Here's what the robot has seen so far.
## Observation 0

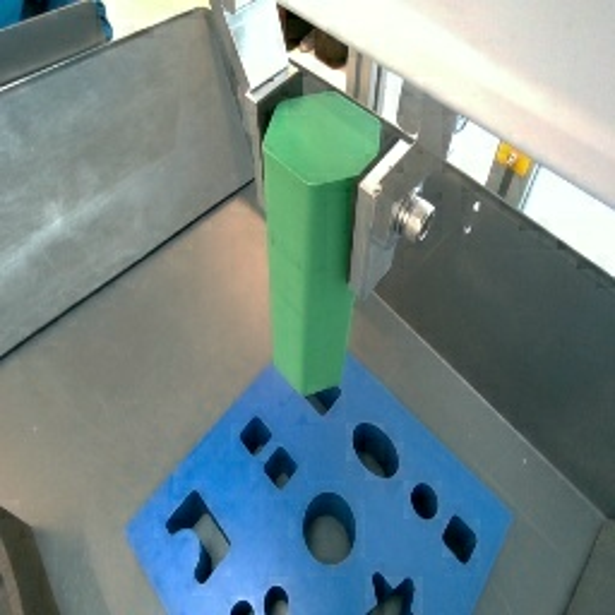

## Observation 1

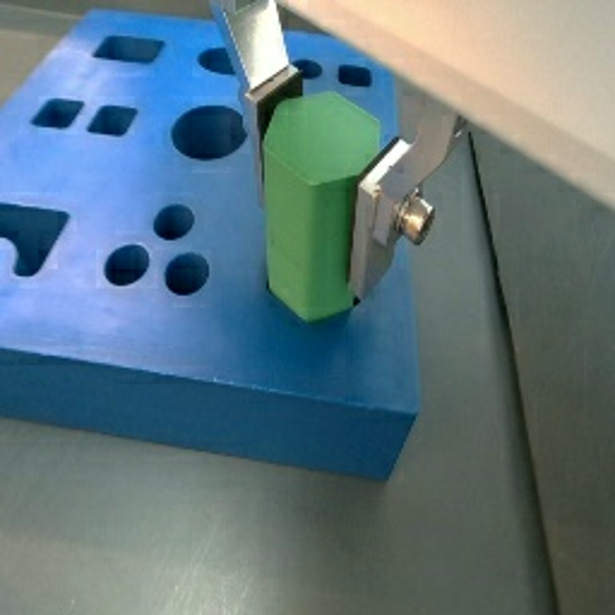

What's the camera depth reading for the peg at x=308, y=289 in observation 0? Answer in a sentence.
From where the picture was taken, the peg at x=308, y=289 in observation 0 is about 13.4 centimeters away.

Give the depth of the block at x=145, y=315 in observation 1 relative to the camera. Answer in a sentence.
The scene depth at the block at x=145, y=315 in observation 1 is 14.9 centimeters.

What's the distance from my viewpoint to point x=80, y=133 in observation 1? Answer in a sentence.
Point x=80, y=133 in observation 1 appears at a camera distance of 20.2 centimeters.

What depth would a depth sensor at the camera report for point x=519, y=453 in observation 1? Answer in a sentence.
Relative to the camera, point x=519, y=453 in observation 1 sits at a depth of 18.1 centimeters.

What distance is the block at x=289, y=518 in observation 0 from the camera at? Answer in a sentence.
The estimated depth of the block at x=289, y=518 in observation 0 from the camera is 30.8 centimeters.

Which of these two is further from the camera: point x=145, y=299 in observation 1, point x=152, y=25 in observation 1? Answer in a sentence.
Between point x=145, y=299 in observation 1 and point x=152, y=25 in observation 1, the greater distance from the camera belongs to point x=152, y=25 in observation 1.

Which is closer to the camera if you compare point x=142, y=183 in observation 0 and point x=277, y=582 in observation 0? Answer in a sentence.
Of point x=142, y=183 in observation 0 and point x=277, y=582 in observation 0, nearest the camera position is point x=277, y=582 in observation 0.

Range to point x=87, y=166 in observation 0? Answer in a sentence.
In camera coordinates, point x=87, y=166 in observation 0 has a depth of 47.5 centimeters.

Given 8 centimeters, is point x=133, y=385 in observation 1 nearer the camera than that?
No.

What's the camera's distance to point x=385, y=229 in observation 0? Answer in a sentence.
Looking through the camera, point x=385, y=229 in observation 0 is about 11.1 centimeters away.

